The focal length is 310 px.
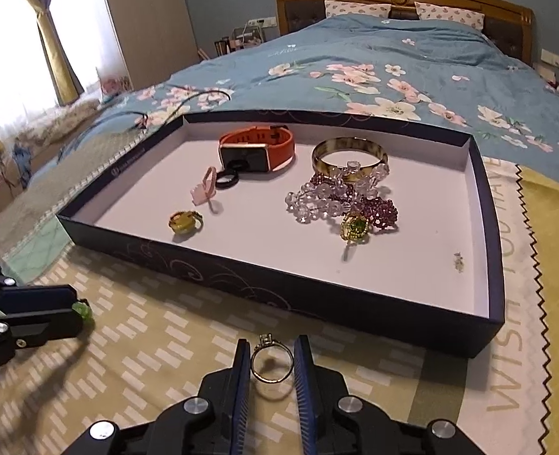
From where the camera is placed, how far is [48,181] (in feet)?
1.144

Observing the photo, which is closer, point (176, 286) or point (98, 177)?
point (176, 286)

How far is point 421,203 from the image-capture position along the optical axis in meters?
0.197

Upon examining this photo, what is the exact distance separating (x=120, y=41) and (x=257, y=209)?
2487mm

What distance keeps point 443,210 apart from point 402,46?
131.1cm

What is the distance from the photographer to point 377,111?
0.485 m

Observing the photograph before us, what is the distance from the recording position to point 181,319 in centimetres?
15.2

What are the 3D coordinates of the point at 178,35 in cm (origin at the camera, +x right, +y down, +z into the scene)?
(-87.7, -177.8, 227.9)

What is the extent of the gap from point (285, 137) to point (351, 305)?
0.627 feet

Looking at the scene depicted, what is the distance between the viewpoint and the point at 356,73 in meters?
0.647

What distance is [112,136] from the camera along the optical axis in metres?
0.417

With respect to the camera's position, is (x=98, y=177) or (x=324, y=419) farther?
(x=98, y=177)

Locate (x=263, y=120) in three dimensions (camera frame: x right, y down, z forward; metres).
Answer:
(-0.015, -0.106, 0.291)

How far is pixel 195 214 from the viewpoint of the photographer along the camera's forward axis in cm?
20.3

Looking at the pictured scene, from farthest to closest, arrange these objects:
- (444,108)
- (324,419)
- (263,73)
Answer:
(263,73)
(444,108)
(324,419)

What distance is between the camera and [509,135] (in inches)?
19.10

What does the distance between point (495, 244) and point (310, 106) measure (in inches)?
16.75

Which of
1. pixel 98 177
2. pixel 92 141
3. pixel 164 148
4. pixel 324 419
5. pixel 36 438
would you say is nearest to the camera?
pixel 324 419

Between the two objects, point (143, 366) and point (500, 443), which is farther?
point (143, 366)

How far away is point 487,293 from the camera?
0.399ft

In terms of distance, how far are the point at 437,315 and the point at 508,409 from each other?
6.1 cm

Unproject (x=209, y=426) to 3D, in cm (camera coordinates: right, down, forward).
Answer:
(-1.9, 5.2, 6.7)
